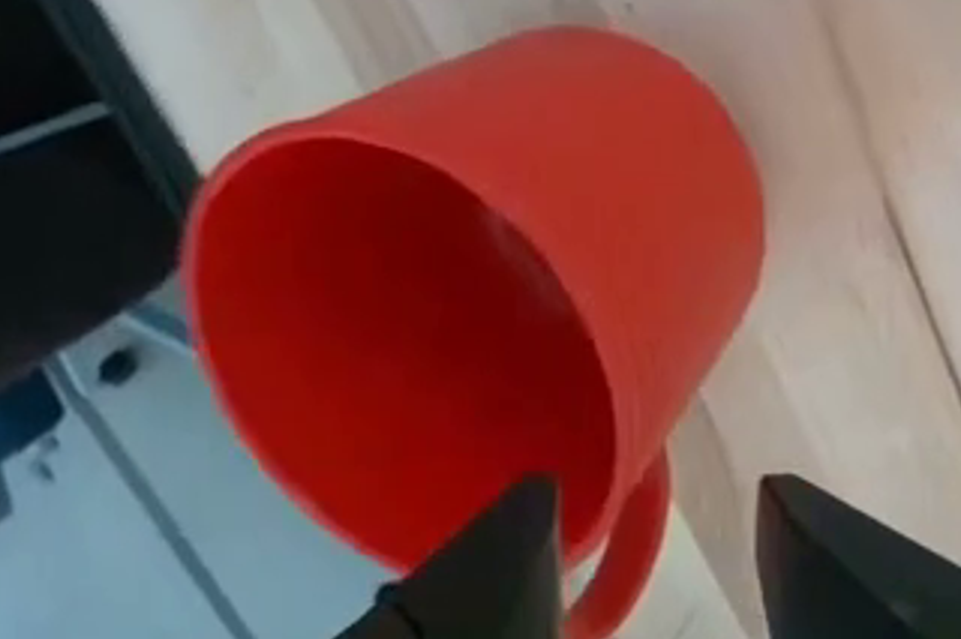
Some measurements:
To fit around the mug, the fingers should spread 85 mm.
